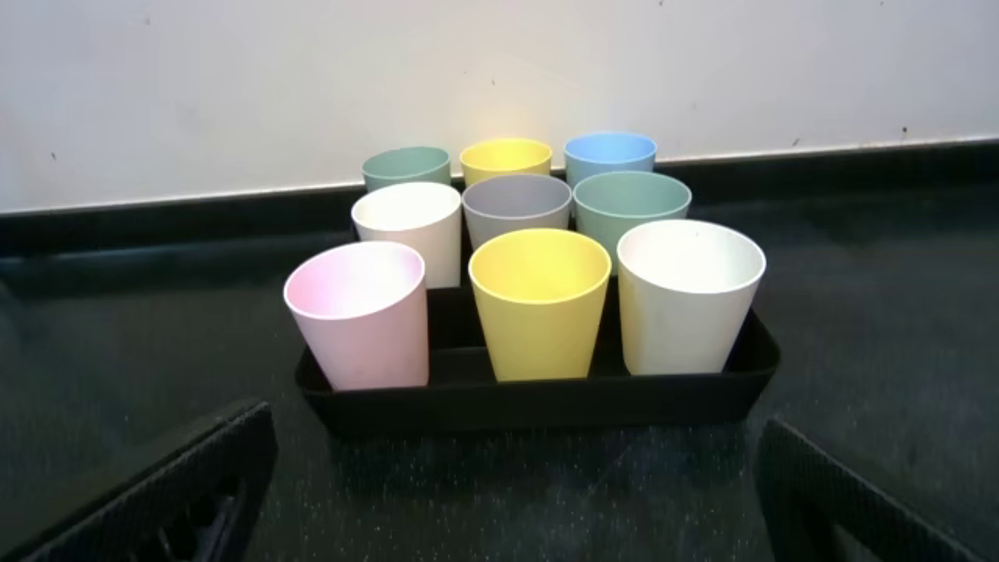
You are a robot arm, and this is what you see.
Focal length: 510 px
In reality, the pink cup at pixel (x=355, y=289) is 7.0 centimeters wide.
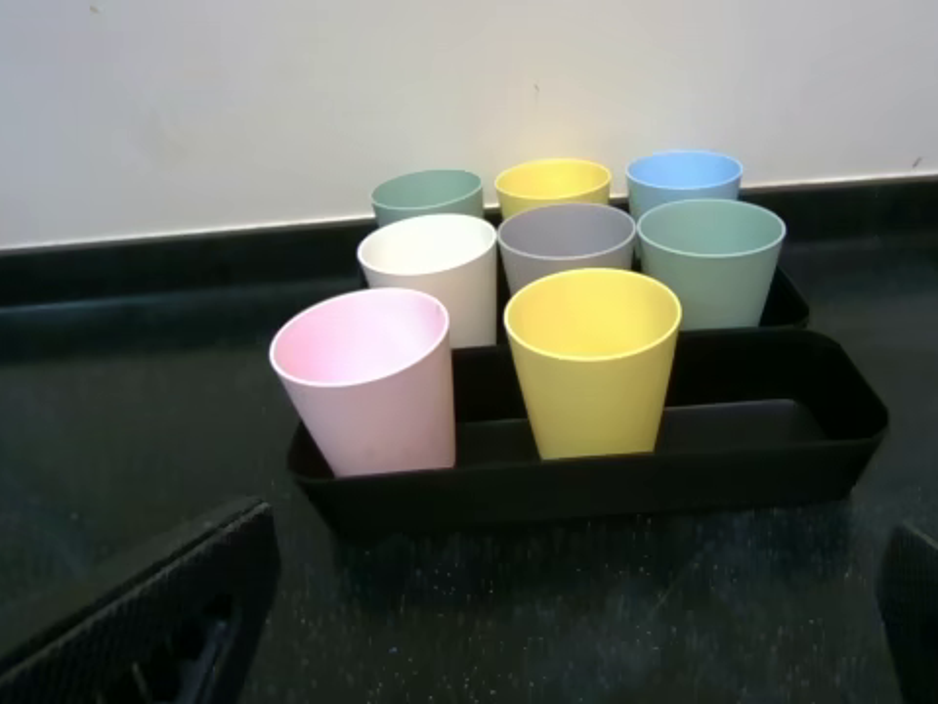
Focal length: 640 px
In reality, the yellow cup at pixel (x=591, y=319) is 6.7 centimeters wide.
